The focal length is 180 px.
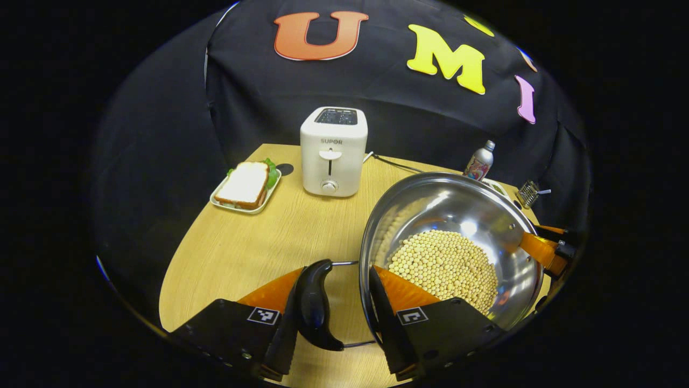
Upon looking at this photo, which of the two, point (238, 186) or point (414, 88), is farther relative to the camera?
point (414, 88)

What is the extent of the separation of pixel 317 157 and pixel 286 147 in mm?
271

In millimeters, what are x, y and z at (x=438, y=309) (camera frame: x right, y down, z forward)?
(50, 67, 62)

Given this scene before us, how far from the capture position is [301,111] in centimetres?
48.5

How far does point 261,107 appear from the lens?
0.457 m

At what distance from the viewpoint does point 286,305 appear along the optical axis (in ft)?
0.256

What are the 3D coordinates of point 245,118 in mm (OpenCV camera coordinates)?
(-345, -314, 473)

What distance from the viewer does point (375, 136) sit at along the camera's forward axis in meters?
0.549

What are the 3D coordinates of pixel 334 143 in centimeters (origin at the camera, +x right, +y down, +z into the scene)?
(-1.5, -9.8, 26.1)

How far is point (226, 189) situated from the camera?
0.930 feet

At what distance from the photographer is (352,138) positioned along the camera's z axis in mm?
258

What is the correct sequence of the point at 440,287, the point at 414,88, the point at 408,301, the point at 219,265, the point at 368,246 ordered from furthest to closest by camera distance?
the point at 414,88
the point at 219,265
the point at 440,287
the point at 368,246
the point at 408,301

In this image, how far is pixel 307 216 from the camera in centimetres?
30.6

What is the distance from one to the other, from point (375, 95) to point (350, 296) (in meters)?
0.590

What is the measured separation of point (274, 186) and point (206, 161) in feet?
1.352

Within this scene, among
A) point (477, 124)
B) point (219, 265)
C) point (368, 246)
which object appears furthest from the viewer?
point (477, 124)

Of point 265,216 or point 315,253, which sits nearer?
point 315,253

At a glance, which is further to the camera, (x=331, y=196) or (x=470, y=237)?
(x=331, y=196)

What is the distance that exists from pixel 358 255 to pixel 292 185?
0.219m

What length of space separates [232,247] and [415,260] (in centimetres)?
27.8

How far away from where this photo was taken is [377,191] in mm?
378

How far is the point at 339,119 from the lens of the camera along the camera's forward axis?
11.95 inches

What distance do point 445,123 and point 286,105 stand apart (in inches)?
22.31
